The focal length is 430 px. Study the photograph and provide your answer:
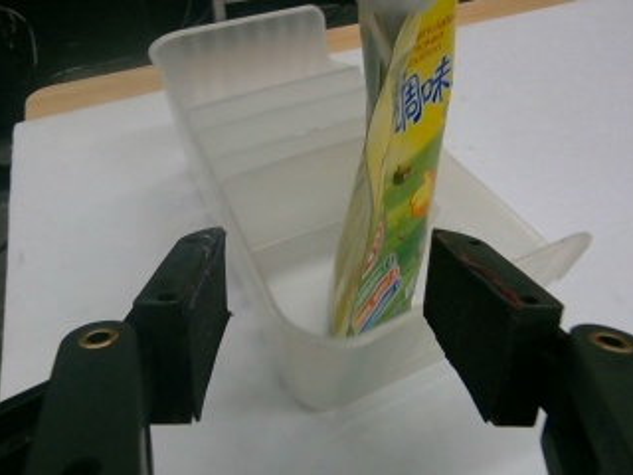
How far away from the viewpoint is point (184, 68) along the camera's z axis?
0.919 ft

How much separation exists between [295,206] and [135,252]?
108 millimetres

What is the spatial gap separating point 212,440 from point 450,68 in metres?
0.195

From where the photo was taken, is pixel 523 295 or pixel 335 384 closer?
pixel 523 295

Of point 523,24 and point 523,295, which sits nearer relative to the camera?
point 523,295

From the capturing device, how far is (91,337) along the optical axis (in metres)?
0.067

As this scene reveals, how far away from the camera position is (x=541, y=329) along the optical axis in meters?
0.073

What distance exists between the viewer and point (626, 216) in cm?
30.0

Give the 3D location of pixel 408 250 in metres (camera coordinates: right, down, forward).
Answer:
(0.042, 0.006, 0.203)

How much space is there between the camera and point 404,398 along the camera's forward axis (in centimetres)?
21.3

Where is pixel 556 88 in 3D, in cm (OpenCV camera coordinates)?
(21.9, -13.7, 40.7)

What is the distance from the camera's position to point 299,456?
7.63 inches

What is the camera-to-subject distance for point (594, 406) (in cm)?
6.0

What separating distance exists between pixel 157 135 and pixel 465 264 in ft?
1.054

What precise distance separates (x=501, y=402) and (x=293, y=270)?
0.625 feet

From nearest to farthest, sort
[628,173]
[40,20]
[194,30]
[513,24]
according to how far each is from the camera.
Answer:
1. [194,30]
2. [628,173]
3. [513,24]
4. [40,20]

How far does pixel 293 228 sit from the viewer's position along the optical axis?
278mm
